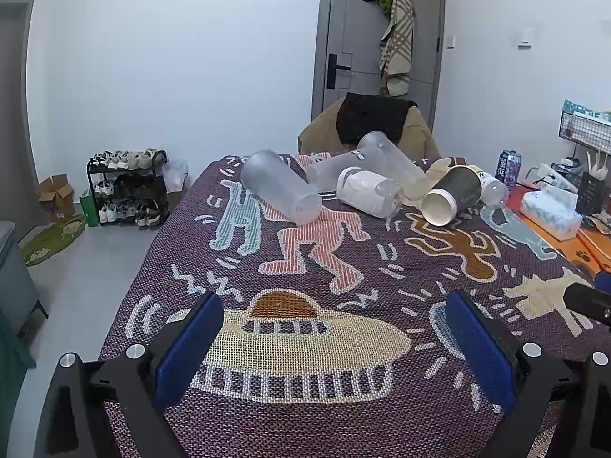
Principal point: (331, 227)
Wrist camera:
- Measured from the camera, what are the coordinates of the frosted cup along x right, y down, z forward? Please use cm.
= (-8.2, -4.4, 44.0)
